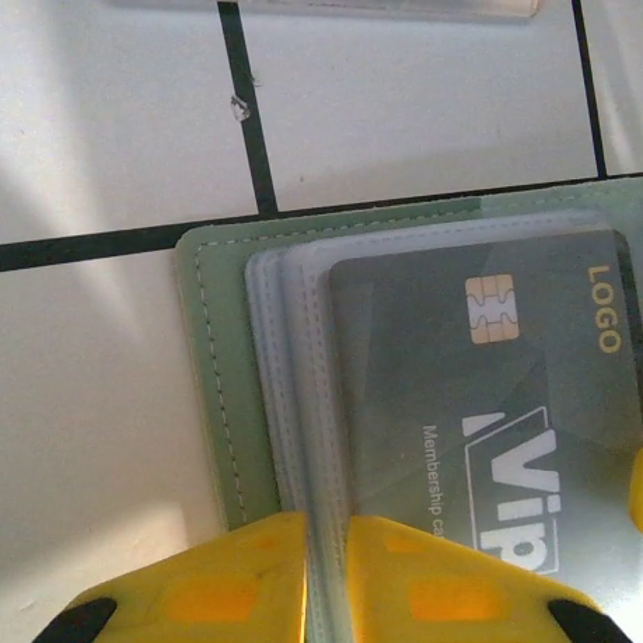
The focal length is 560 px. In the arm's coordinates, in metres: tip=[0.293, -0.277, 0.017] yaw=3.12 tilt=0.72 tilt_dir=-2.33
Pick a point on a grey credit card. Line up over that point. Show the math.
Grey credit card: at (493, 364)
Spot straight below the gripper: (328, 540)
Offset right in the image ≈ 0.024 m
Offset up in the image ≈ 0.031 m
Image right, in the arm's axes = (cos(yaw), sin(yaw)) = (cos(3.12), sin(3.12)) = (-1.000, 0.022)
Image up, in the arm's axes = (-sin(yaw), cos(yaw)) = (-0.022, -1.000)
Move = offset right * image right + offset up * image up = 0.024 * (-1.000, 0.022) + 0.031 * (-0.022, -1.000) = (-0.025, -0.030) m
New position = tip + move = (0.293, -0.277) + (-0.025, -0.030) = (0.268, -0.307) m
Distance to move = sqrt((-0.025)^2 + (-0.030)^2) = 0.039 m
Lined up already (within 0.02 m)? 0.039 >= 0.02, so no
